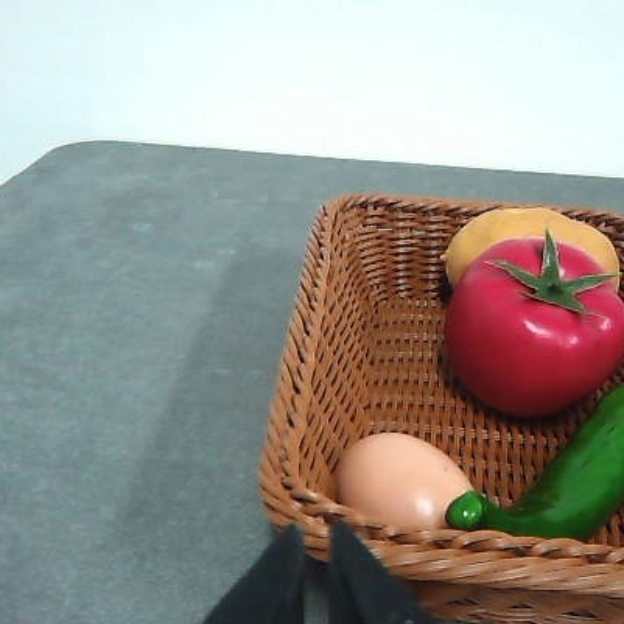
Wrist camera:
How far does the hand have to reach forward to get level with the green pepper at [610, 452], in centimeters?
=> 14.3
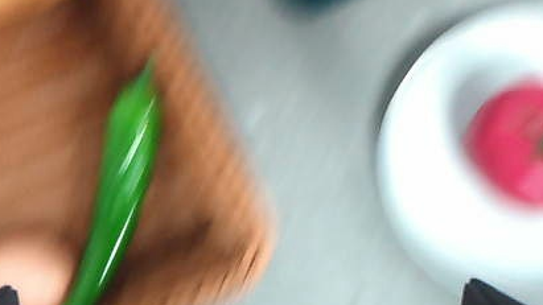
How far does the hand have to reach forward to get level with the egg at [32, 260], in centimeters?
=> 20.2
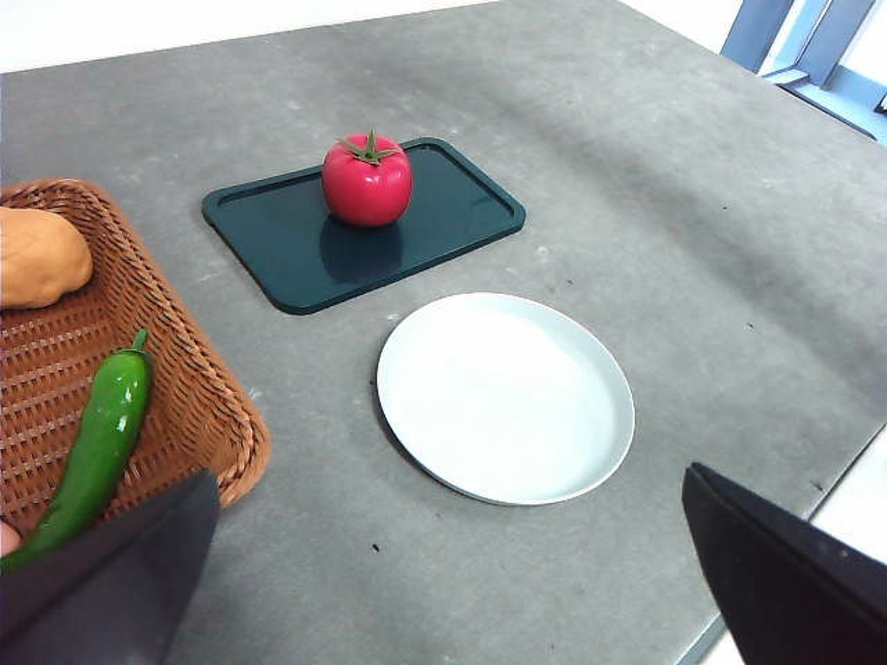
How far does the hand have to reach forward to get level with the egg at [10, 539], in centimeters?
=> 14.2
